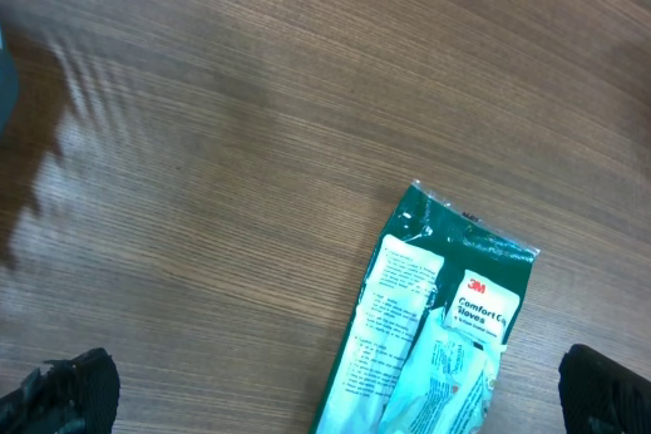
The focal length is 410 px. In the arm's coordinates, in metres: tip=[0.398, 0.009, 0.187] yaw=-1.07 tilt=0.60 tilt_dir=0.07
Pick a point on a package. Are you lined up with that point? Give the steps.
Package: at (445, 277)
Going straight down, the gripper lands at: (269, 295)
Gap right in the image ≈ 0.133 m
Gap up in the image ≈ 0.013 m
Image right, in the arm's axes = (cos(yaw), sin(yaw)) = (cos(-1.07), sin(-1.07)) = (0.480, -0.877)
Image up, in the arm's axes = (-sin(yaw), cos(yaw)) = (0.877, 0.480)
Move = gap right × image right + gap up × image up = 0.133 × (0.480, -0.877) + 0.013 × (0.877, 0.480) = (0.075, -0.110) m
New position = tip + move = (0.398, 0.009) + (0.075, -0.110) = (0.473, -0.101) m
Distance to move = √(0.075² + (-0.110)²) = 0.133 m
Lined up (within 0.02 m)? 0.133 ≥ 0.02, so no
